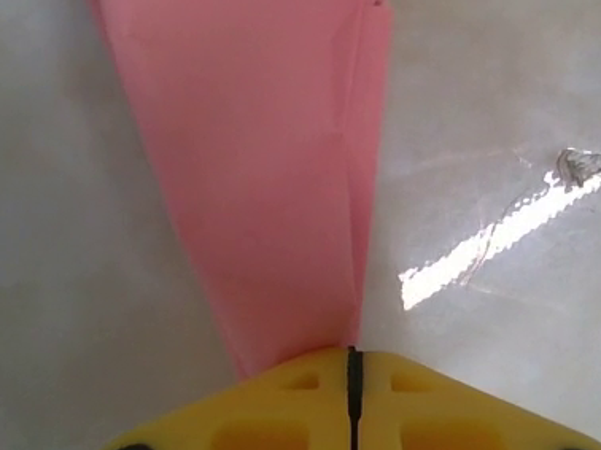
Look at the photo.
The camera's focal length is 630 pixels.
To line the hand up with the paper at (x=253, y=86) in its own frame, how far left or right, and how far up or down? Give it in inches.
Left 0.5in, then up 1.7in
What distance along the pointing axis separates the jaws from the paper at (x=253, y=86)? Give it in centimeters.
0.8cm
